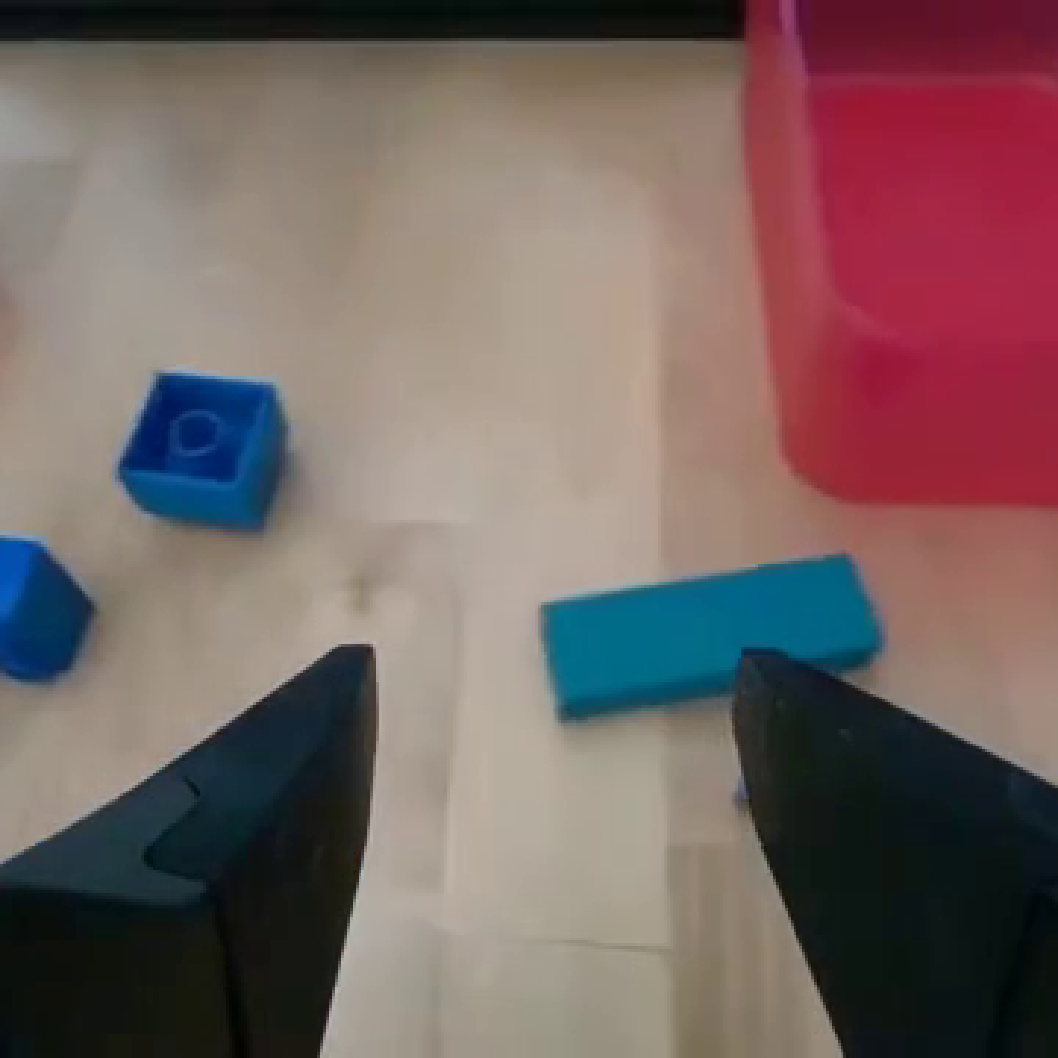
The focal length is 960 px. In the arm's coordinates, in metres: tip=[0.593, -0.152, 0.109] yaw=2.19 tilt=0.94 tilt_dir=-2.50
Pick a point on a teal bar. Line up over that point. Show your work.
Teal bar: pixel (712, 636)
Spot straight below the gripper: (529, 912)
Offset right in the image ≈ 0.041 m
Offset up in the image ≈ 0.053 m
Image right, in the arm's axes = (cos(yaw), sin(yaw)) = (cos(2.19), sin(2.19)) = (-0.580, 0.814)
Image up, in the arm's axes = (-sin(yaw), cos(yaw)) = (-0.814, -0.580)
Move = offset right × image right + offset up × image up = 0.041 × (-0.580, 0.814) + 0.053 × (-0.814, -0.580) = (-0.067, 0.003) m
New position = tip + move = (0.593, -0.152) + (-0.067, 0.003) = (0.526, -0.149) m
Distance to move = √((-0.067)² + 0.003²) = 0.067 m
Lined up already (within 0.02 m)? 0.067 ≥ 0.02, so no
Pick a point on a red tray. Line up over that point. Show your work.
Red tray: pixel (1047, 239)
Spot straight below the gripper: (529, 912)
Offset right in the image ≈ 0.159 m
Offset up in the image ≈ 0.184 m
Image right, in the arm's axes = (cos(yaw), sin(yaw)) = (cos(2.19), sin(2.19)) = (-0.580, 0.814)
Image up, in the arm's axes = (-sin(yaw), cos(yaw)) = (-0.814, -0.580)
Move = offset right × image right + offset up × image up = 0.159 × (-0.580, 0.814) + 0.184 × (-0.814, -0.580) = (-0.242, 0.023) m
New position = tip + move = (0.593, -0.152) + (-0.242, 0.023) = (0.351, -0.129) m
Distance to move = √((-0.242)² + 0.023²) = 0.243 m
Lined up already (within 0.02 m)? 0.243 ≥ 0.02, so no
